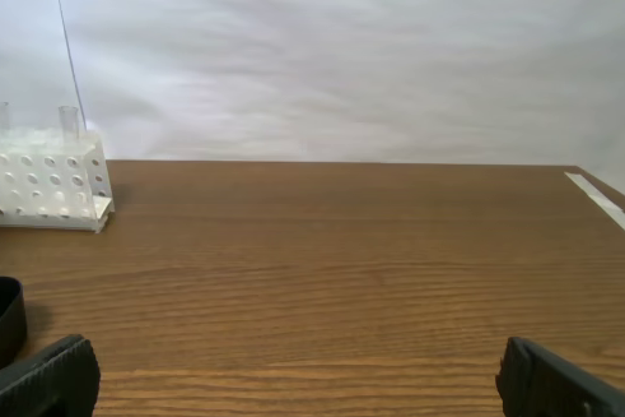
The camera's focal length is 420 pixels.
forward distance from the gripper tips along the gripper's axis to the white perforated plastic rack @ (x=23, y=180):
312 mm
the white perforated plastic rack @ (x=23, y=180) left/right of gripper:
left
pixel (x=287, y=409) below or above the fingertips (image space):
below
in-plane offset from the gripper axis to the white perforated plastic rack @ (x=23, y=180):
left by 280 mm, down by 76 mm
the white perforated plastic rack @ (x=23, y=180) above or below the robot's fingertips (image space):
above
